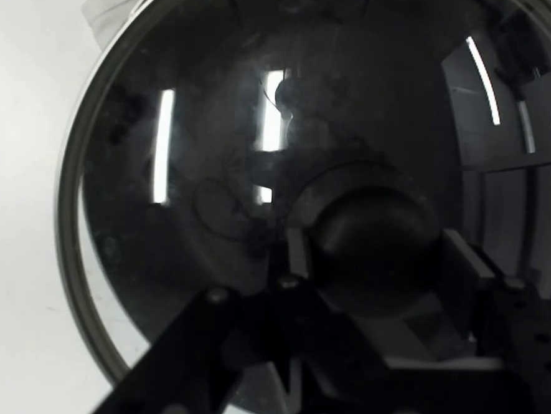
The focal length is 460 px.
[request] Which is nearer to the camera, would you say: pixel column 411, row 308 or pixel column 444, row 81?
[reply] Pixel column 411, row 308.
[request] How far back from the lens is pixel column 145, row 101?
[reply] About 193 millimetres.
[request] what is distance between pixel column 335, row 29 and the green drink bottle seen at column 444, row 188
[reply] This image doesn't seem to have a green drink bottle in it.
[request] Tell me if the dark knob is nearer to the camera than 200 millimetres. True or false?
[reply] True.
